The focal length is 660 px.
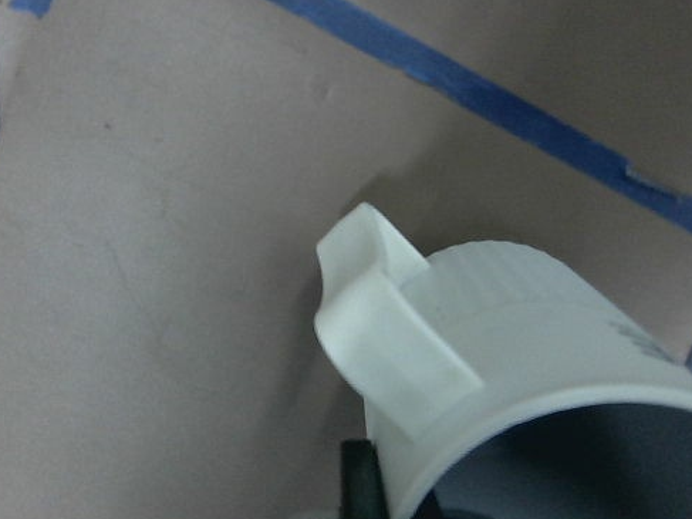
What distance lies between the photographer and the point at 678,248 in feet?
0.698

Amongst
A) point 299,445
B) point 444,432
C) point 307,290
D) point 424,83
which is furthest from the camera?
point 299,445

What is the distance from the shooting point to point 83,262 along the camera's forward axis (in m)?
0.211

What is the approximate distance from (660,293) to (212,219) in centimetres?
14.8

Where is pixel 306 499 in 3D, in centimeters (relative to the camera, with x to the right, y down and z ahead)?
(-1.5, 9.0, 24.9)

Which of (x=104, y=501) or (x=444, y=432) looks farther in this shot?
(x=104, y=501)

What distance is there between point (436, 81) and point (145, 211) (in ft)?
0.323

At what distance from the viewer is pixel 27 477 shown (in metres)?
0.241

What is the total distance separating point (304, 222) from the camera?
0.211 m

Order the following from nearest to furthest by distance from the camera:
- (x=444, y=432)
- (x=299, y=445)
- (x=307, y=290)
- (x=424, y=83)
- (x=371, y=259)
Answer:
1. (x=444, y=432)
2. (x=371, y=259)
3. (x=424, y=83)
4. (x=307, y=290)
5. (x=299, y=445)

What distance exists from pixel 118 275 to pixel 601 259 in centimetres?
15.6

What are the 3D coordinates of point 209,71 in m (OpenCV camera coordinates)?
(-0.040, -0.055, 0.192)

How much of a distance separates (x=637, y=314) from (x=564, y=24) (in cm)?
9.8

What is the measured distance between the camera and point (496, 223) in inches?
8.21

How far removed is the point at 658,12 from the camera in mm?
186

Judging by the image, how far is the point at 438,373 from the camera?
0.131m

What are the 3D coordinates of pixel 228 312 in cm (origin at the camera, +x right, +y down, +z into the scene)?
(-3.9, 1.8, 21.9)

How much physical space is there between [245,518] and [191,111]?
0.506 feet

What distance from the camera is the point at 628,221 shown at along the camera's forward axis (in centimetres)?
20.9

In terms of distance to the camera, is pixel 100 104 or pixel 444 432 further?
pixel 100 104

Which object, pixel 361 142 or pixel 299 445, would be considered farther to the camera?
pixel 299 445

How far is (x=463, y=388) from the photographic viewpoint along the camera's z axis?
0.130 meters

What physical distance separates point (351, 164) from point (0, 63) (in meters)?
0.109
